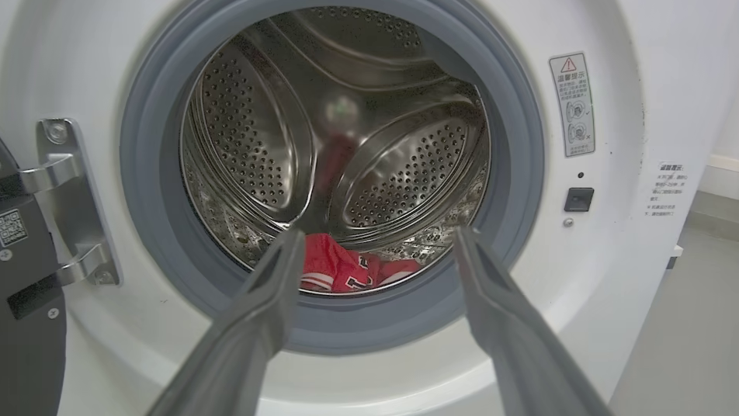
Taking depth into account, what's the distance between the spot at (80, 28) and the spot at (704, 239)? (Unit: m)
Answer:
1.67 m
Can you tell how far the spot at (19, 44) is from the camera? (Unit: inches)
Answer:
10 in
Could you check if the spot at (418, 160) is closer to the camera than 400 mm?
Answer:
Nope
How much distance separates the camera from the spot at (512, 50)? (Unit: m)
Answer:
0.28 m
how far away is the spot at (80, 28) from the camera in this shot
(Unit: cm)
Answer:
26 cm
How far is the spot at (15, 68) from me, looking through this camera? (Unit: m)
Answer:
0.26 m
